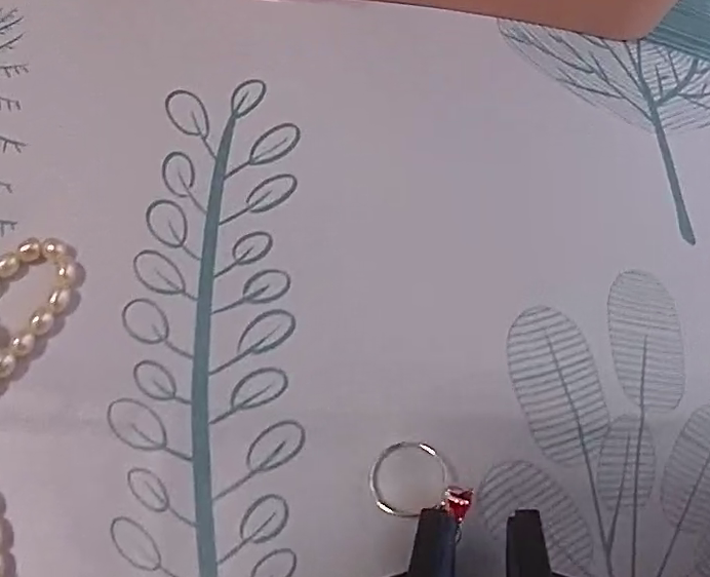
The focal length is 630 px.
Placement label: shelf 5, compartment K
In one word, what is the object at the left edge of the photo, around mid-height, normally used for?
Adornment

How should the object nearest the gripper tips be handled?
Gently, with a light grip.

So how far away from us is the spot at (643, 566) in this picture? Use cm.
12.6 centimetres

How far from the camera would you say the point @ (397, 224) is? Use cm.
15.3 centimetres

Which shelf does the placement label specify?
Shelf 5

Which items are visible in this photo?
A silver-coloured ring with a red stone, pale pearl-like beads, a smooth tan object and the dark gripper tips are visible on or around a leaf-patterned surface.

